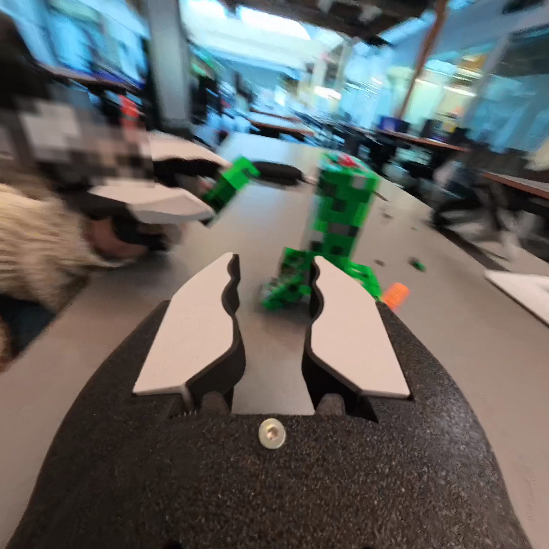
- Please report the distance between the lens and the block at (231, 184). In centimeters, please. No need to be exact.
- 15 centimeters
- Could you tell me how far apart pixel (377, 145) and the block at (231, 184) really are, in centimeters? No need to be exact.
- 468 centimeters
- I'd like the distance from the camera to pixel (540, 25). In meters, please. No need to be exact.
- 3.38 meters
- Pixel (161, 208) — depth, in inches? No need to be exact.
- 6 inches
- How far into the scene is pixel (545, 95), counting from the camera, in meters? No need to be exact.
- 3.36 meters
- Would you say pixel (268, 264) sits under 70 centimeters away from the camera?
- Yep
